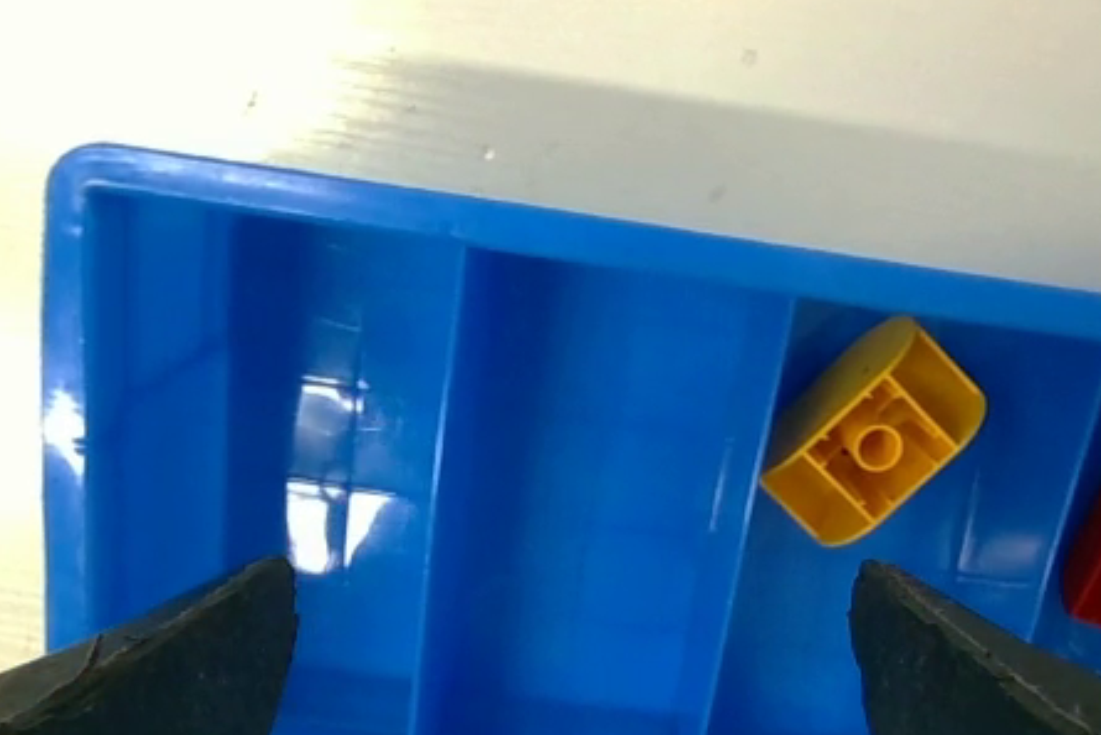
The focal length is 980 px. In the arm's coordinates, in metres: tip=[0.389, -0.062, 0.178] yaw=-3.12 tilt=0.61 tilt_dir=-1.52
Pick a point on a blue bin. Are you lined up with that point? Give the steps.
Blue bin: at (570, 731)
Spot straight below the gripper: (603, 385)
Gap right in the image ≈ -0.012 m
Gap up in the image ≈ -0.123 m
Image right, in the arm's axes = (cos(yaw), sin(yaw)) = (cos(-3.12), sin(-3.12)) = (-1.000, -0.022)
Image up, in the arm's axes = (-sin(yaw), cos(yaw)) = (0.022, -1.000)
Move = gap right × image right + gap up × image up = -0.012 × (-1.000, -0.022) + (-0.123) × (0.022, -1.000) = (0.009, 0.123) m
Target = tip + move = (0.389, -0.062) + (0.009, 0.123) = (0.398, 0.061) m
Distance to move = √(0.009² + 0.123²) = 0.123 m
Lined up (within 0.02 m)? 0.123 ≥ 0.02, so no
